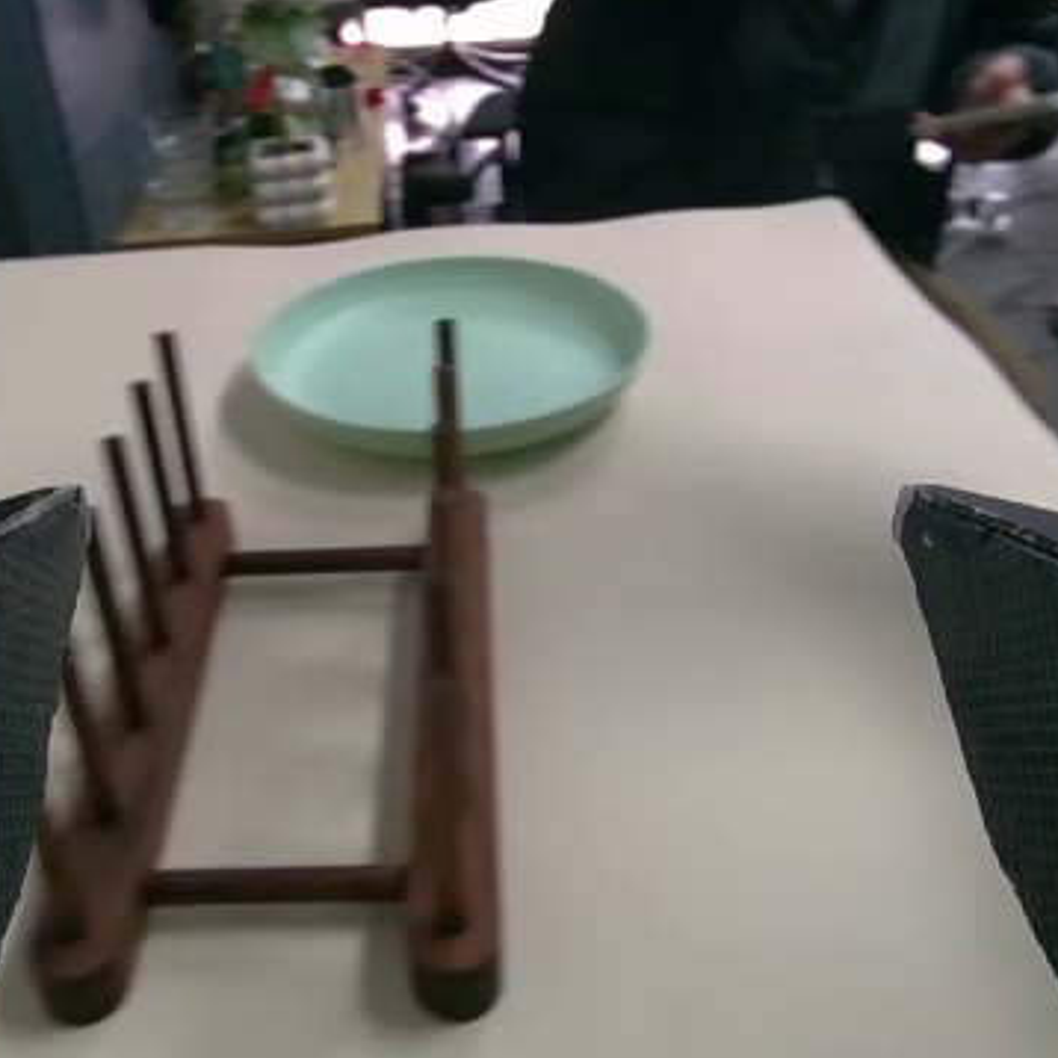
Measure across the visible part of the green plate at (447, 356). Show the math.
True size ≈ 18.4 cm
Edges: (255, 356), (642, 356)
Size in pixels = 642 - 255 = 387 px
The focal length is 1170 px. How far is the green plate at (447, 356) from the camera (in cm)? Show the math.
Depth = focal length · true size / size in pixels = 1170 · 18.4 / 387 = 55.6 cm
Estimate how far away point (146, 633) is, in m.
0.39
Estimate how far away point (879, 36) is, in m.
0.99
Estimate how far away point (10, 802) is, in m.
0.08
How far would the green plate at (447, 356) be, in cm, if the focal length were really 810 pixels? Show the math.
Depth = focal length · true size / size in pixels = 810 · 18.4 / 387 = 38.5 cm
